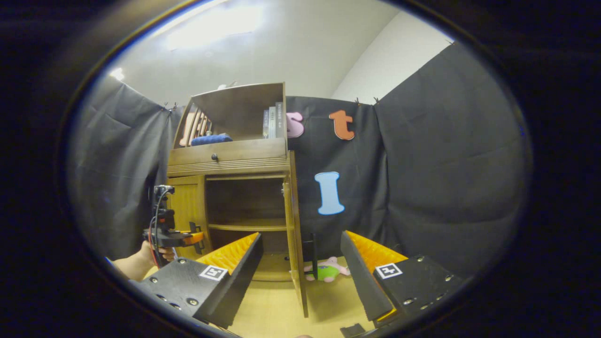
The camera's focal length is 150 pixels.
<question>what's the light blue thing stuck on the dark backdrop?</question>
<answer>It's a light blue cutout shaped like a letter I.</answer>
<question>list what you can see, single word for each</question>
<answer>cabinet, letters, gripper, hand, curtain, toy</answer>
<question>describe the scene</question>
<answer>A fisheye view past two gripper fingers of a wooden cabinet with an open door, dark cloth behind it with colored letters, and a hand holding another gripper device on the left.</answer>
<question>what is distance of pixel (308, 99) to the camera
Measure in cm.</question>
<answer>Estimated at 112.2 cm.</answer>
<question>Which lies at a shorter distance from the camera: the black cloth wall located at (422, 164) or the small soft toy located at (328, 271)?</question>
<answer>I'd say the small soft toy.</answer>
